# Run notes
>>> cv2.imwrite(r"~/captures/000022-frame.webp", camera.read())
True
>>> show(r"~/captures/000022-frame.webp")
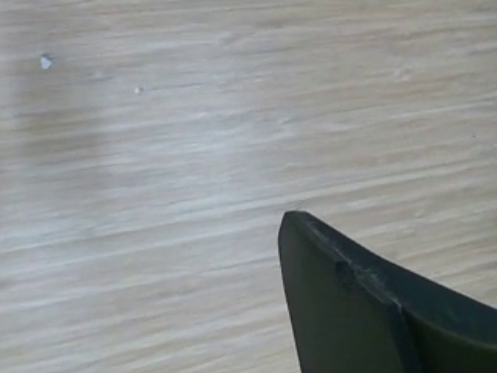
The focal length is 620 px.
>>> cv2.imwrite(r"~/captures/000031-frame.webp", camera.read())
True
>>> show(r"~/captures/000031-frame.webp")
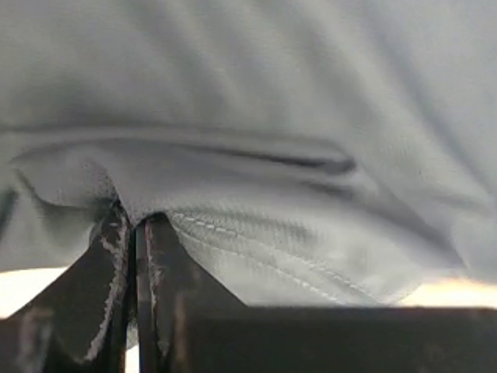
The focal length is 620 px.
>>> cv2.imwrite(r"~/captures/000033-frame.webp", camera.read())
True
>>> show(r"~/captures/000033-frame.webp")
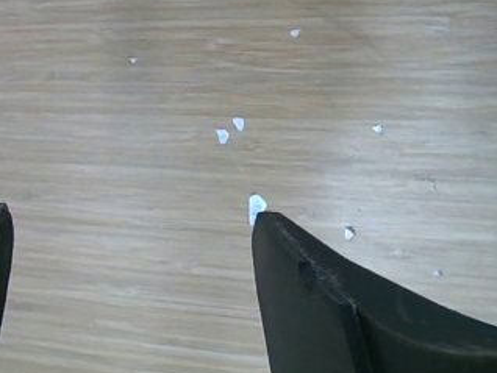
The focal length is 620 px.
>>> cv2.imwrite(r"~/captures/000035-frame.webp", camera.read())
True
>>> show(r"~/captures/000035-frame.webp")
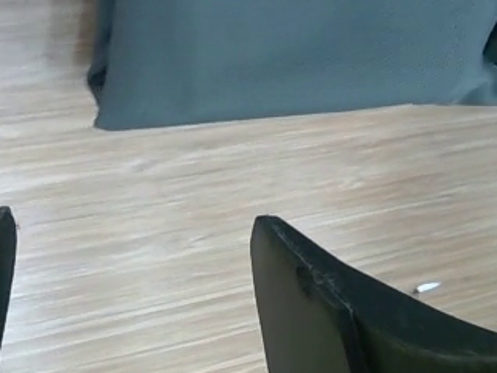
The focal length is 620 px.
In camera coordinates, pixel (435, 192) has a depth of 12.7 inches.
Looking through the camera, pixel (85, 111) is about 7.9 inches away.
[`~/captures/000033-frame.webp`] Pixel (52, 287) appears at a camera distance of 13.7 inches.
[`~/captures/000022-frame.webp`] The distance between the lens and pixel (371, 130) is 13.7 inches.
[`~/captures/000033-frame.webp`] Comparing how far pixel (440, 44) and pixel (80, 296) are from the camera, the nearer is pixel (440, 44).
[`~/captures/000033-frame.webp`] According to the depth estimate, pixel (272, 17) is 11.6 inches from the camera.
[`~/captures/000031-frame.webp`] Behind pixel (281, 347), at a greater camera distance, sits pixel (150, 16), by 5.3 inches.
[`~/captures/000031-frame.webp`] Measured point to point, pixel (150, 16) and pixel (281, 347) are 5.9 inches apart.
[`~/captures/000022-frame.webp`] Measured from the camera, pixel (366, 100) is 13.5 inches away.
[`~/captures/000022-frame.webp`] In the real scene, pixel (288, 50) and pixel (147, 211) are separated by 4.3 inches, point to point.
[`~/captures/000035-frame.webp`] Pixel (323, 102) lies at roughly 8.0 inches from the camera.
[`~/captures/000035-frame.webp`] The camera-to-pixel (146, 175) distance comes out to 9.1 inches.
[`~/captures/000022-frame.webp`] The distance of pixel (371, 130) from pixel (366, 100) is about 0.7 inches.
